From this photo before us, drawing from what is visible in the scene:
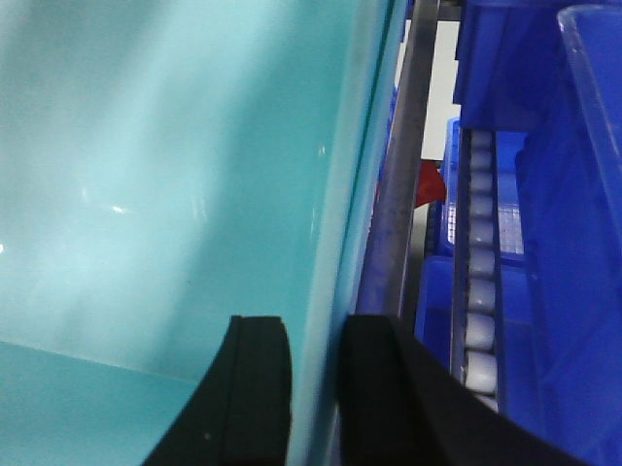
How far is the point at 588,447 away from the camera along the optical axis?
27.4 centimetres

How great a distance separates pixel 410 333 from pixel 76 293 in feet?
0.58

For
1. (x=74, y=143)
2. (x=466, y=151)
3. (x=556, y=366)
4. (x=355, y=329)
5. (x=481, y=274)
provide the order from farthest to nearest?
1. (x=466, y=151)
2. (x=481, y=274)
3. (x=556, y=366)
4. (x=74, y=143)
5. (x=355, y=329)

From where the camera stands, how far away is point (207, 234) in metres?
0.24

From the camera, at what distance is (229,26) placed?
0.24 meters

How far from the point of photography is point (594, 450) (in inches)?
10.43

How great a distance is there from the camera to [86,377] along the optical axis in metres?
0.22

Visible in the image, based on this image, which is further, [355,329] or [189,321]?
[189,321]

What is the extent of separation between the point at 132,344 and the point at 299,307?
0.264ft

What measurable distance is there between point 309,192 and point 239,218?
3.8 centimetres

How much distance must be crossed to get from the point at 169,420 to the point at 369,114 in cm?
16.2

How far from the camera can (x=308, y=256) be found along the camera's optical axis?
24.5 cm

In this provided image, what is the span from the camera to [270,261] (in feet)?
0.80

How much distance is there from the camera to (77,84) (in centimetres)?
22.4

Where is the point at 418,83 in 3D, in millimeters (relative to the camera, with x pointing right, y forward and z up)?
(117, 530, 148)

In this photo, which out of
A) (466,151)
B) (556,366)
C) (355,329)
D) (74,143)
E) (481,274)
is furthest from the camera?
(466,151)

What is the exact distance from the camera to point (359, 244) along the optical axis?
14.6 cm

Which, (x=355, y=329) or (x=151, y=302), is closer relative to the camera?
(x=355, y=329)

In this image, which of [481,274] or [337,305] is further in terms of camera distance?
[481,274]

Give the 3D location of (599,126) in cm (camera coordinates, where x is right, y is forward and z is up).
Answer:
(17.3, 29.1, 5.5)

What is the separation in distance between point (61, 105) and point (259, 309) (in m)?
0.13

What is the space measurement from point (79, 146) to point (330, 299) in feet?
0.53

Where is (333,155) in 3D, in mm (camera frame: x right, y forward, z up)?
(7, 149, 19)
